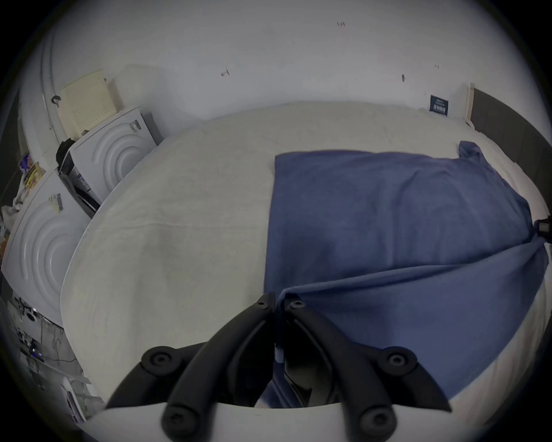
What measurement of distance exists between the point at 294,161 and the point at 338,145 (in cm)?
10.5

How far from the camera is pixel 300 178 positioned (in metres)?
0.218

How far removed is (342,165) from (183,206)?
25.5 centimetres

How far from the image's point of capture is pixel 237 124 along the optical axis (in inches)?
19.83

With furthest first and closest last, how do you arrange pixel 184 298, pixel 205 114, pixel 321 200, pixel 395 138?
pixel 205 114
pixel 395 138
pixel 321 200
pixel 184 298

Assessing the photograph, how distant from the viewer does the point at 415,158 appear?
204mm

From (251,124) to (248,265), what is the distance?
1.553 feet

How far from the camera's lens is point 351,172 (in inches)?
8.03

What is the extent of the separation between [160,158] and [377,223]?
668 mm

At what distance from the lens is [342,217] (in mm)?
164

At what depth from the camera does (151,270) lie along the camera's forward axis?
17.3 cm

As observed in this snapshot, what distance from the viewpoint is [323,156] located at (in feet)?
0.773

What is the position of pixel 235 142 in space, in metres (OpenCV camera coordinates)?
(-0.103, -0.197, 0.371)

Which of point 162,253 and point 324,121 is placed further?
point 324,121

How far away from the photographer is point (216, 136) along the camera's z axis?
0.448m

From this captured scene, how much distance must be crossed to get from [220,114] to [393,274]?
1083 millimetres

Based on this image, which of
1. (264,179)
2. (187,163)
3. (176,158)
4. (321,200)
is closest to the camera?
(321,200)

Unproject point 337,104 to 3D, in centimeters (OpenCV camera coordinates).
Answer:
(26.0, -49.9, 55.0)

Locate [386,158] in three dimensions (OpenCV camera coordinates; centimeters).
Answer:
(17.4, -9.9, 20.8)

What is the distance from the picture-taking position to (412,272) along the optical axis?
10.8 cm

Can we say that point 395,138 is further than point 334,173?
Yes

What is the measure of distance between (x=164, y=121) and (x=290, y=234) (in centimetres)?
127.9

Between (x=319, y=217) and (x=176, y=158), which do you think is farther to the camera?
(x=176, y=158)
